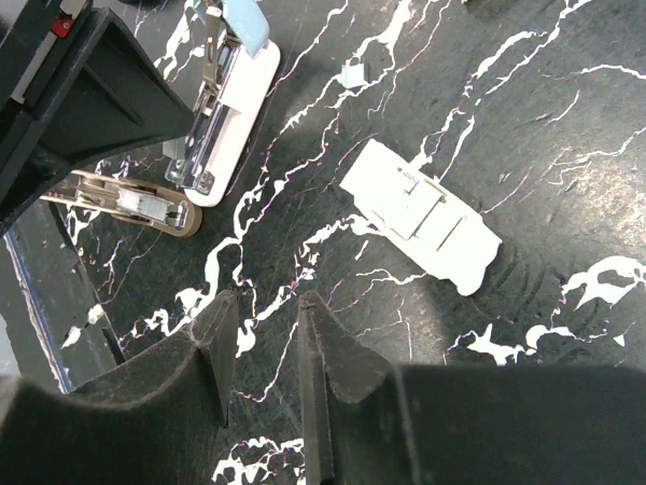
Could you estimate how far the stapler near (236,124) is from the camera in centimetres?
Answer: 27.1
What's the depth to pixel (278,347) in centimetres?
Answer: 26.1
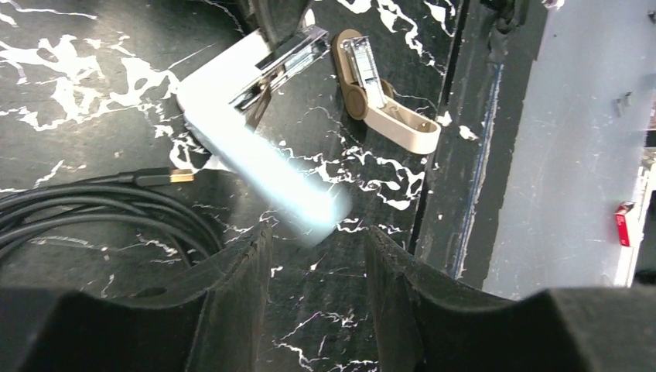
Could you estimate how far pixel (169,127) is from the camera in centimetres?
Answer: 20.2
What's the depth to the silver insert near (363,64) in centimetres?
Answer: 24.8
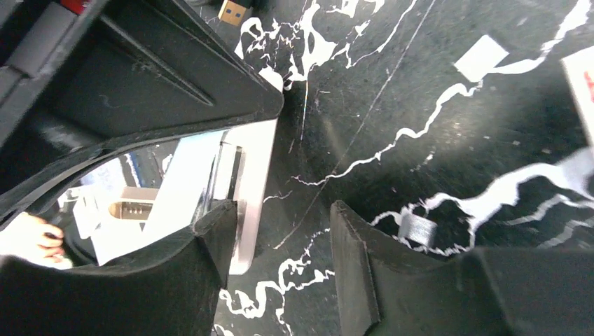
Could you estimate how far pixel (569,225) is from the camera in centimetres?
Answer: 9.1
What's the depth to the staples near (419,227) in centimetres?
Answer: 12.6
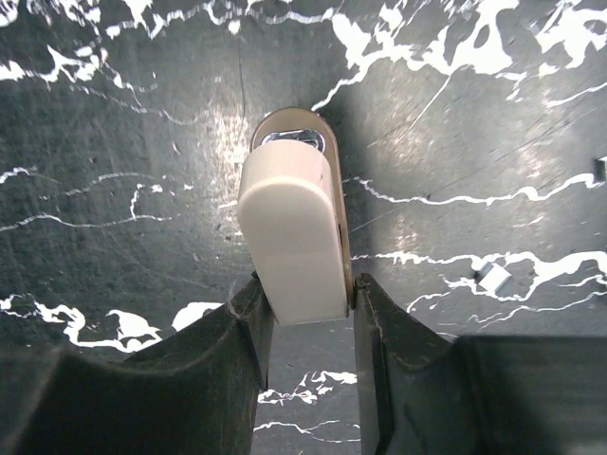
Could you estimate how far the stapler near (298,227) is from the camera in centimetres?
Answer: 9.3
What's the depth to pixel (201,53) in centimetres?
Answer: 16.4
